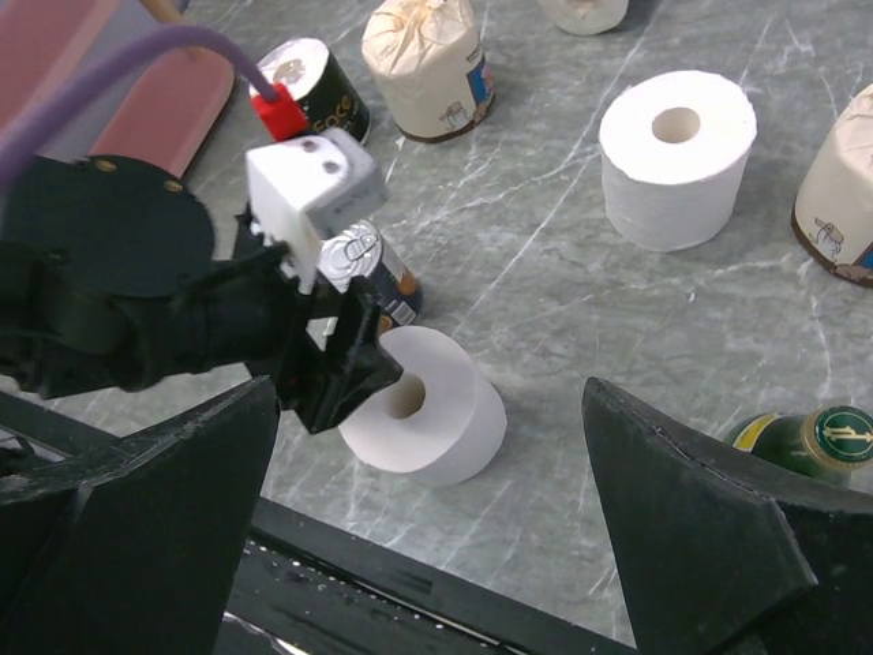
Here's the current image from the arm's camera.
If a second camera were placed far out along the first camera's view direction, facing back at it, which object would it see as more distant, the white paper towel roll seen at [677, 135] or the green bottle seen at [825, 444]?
the green bottle
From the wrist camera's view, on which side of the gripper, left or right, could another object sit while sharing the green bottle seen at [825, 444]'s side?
right
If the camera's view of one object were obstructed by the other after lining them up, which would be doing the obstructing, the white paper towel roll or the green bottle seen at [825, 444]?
the green bottle
